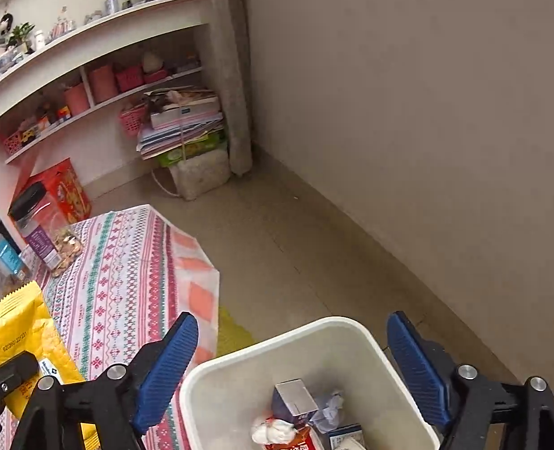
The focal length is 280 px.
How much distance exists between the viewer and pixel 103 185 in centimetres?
117.5

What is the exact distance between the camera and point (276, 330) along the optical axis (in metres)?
0.567

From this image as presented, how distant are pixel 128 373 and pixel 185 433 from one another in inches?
8.74

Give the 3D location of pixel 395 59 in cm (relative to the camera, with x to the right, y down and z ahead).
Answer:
(19.5, -28.7, 37.8)

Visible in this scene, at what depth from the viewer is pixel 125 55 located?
0.868m

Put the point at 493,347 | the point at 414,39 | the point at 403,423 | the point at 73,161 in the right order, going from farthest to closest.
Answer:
the point at 73,161 → the point at 493,347 → the point at 414,39 → the point at 403,423

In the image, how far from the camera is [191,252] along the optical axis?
55.4 centimetres

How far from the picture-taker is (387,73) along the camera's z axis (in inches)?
16.11

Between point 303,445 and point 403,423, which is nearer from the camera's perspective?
point 403,423

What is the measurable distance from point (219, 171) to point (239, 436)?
85.9cm

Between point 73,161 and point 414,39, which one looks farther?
point 73,161

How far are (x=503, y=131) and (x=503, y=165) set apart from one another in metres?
0.049

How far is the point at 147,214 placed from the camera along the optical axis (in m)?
0.536

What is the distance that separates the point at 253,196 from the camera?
96.2 cm

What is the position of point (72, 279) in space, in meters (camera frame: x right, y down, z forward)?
(-0.370, 0.089, 0.388)

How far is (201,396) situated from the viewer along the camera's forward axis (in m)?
0.262

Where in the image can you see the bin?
(384, 355)

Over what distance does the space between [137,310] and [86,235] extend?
27.6 centimetres
